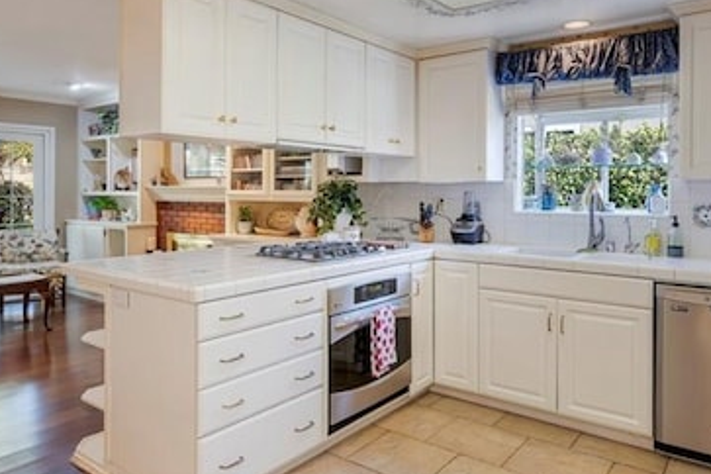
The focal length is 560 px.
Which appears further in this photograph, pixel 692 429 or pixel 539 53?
pixel 539 53

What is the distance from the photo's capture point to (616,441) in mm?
3001

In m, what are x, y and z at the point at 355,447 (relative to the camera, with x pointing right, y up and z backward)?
(0.00, -1.04, -2.91)

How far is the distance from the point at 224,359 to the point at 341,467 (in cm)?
89

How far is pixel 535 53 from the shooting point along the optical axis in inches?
139

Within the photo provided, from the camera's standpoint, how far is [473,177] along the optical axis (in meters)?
3.71

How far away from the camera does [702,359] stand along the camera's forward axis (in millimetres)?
2671

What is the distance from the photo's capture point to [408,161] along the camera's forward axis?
13.1 feet

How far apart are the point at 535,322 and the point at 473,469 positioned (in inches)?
34.0

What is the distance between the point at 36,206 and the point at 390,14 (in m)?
5.49

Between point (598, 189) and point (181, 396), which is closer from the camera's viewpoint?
point (181, 396)

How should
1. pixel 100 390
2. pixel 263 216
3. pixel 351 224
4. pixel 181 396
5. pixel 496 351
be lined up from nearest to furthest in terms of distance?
pixel 181 396
pixel 100 390
pixel 496 351
pixel 351 224
pixel 263 216

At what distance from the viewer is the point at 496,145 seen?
3726mm

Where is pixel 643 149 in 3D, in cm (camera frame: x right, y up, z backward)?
(176, 54, -340)

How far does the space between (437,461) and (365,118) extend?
1978 mm

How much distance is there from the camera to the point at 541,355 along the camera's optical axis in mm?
3133

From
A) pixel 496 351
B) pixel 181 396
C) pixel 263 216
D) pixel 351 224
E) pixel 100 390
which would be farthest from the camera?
pixel 263 216

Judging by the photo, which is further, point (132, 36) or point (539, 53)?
point (539, 53)

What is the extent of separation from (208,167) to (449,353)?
3.49 m

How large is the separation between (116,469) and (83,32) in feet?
9.41

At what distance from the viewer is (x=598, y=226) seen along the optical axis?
11.4 feet

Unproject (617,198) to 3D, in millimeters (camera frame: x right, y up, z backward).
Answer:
(1643, 253, -3508)

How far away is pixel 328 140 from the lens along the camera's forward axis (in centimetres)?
324
